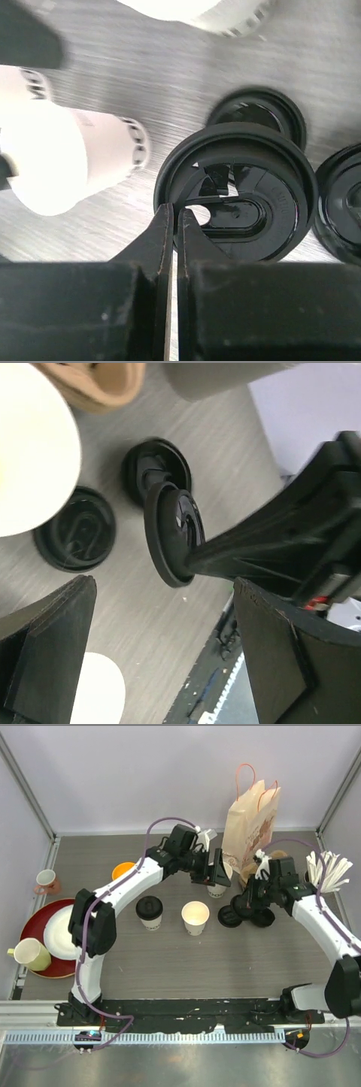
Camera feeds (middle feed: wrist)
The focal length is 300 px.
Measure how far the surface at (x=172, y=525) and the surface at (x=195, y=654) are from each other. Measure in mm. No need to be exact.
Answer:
310
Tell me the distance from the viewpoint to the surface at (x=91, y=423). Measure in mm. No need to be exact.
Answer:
305
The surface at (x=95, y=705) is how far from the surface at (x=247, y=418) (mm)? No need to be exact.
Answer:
492
